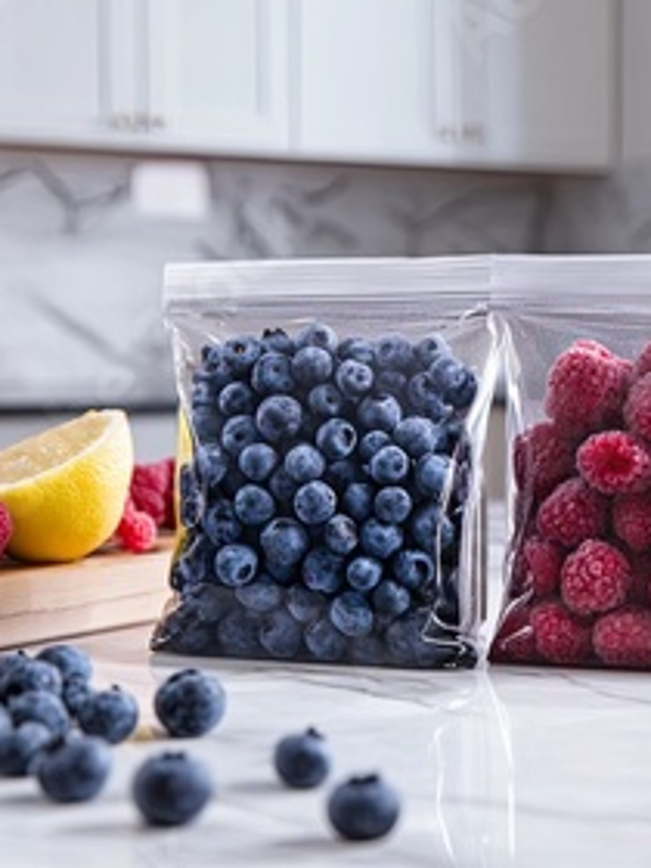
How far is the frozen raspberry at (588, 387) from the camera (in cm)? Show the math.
Edges: (587, 339), (587, 434)
True size ≈ 5.8 cm
Apparent size = 434 − 339 = 95 px
Focal length ≈ 1740 px
Distance from the camera = focal length × true size / apparent size = 1740 × 5.8 / 95 = 106.2 cm
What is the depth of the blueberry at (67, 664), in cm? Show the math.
Edges: (45, 647), (88, 681)
True size ≈ 2.8 cm
Apparent size = √((88 − 45)² + (681 − 647)²) = 55 px
Distance from the camera = focal length × true size / apparent size = 1740 × 2.8 / 55 = 88.6 cm
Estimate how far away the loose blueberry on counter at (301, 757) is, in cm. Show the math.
Edges: (306, 727), (306, 789)
True size ≈ 2.7 cm
Apparent size = 789 − 727 = 62 px
Distance from the camera = focal length × true size / apparent size = 1740 × 2.7 / 62 = 75.8 cm
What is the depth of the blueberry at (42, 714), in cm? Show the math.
Edges: (7, 704), (70, 717)
True size ≈ 2.9 cm
Apparent size = √((70 − 7)² + (717 − 704)²) = 64 px
Distance from the camera = focal length × true size / apparent size = 1740 × 2.9 / 64 = 78.8 cm
